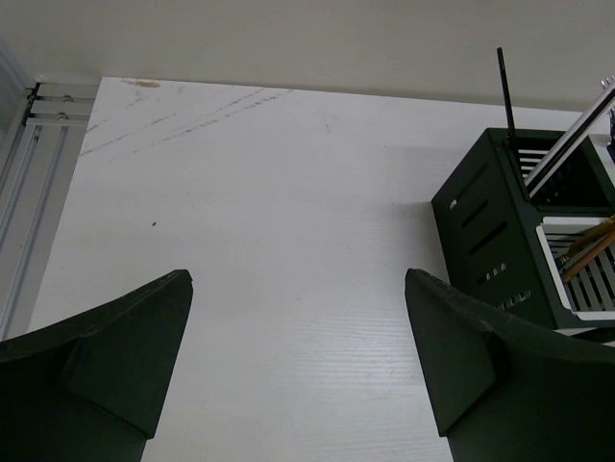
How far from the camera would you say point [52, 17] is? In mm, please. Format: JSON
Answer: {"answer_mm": 410}
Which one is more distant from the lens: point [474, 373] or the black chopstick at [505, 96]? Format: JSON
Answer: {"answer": "black chopstick at [505, 96]"}
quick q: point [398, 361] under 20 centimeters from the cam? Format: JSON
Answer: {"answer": false}
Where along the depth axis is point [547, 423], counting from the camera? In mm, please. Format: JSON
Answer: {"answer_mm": 61}
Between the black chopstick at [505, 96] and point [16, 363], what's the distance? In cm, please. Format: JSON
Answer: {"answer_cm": 35}
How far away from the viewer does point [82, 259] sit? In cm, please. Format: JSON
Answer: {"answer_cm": 37}
